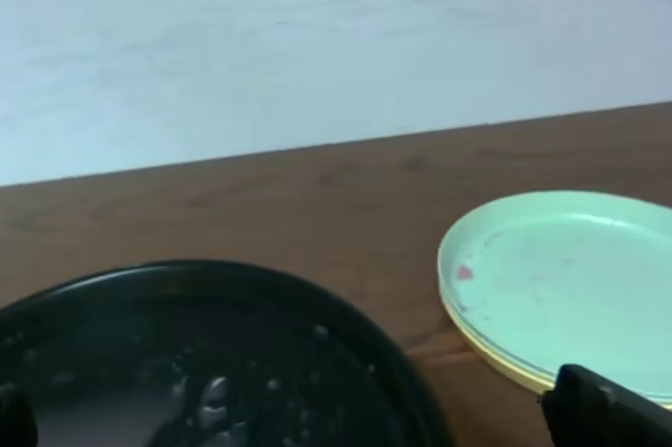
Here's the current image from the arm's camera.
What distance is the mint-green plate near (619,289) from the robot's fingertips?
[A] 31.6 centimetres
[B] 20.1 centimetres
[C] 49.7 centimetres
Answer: [A] 31.6 centimetres
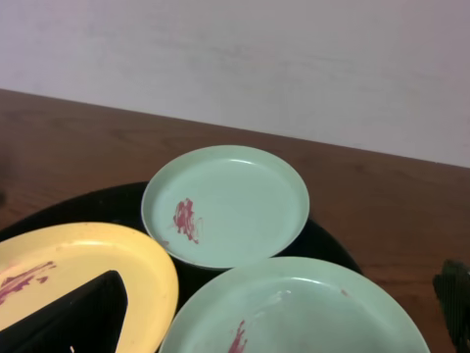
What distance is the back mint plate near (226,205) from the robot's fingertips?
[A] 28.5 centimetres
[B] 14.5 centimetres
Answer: [A] 28.5 centimetres
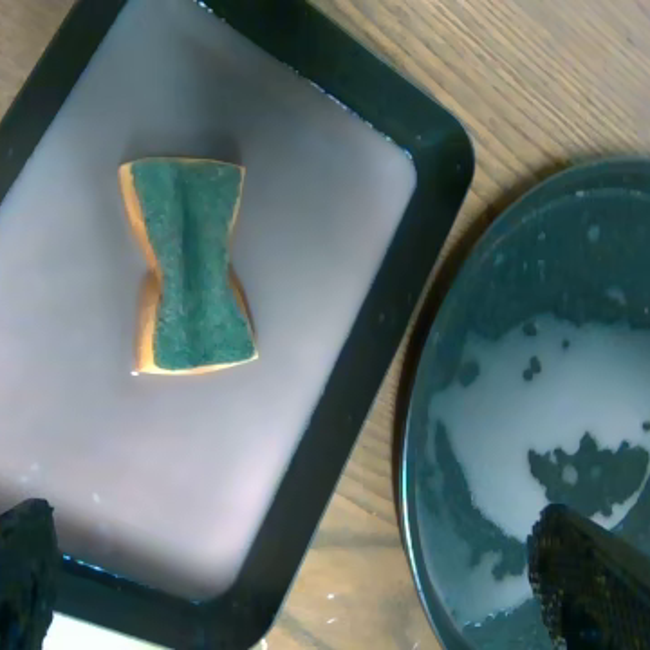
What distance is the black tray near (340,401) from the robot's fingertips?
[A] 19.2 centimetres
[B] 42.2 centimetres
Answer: [A] 19.2 centimetres
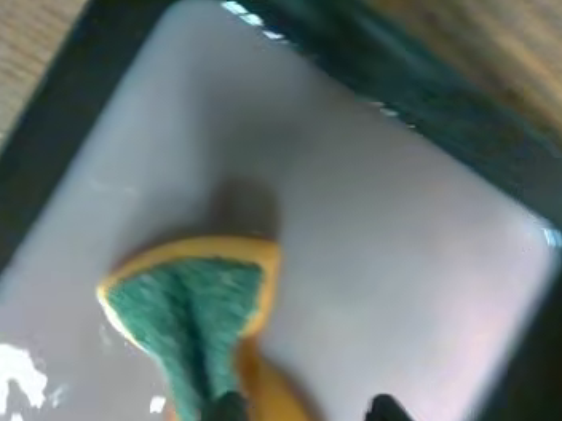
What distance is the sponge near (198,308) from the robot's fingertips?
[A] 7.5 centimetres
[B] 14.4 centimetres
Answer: [A] 7.5 centimetres
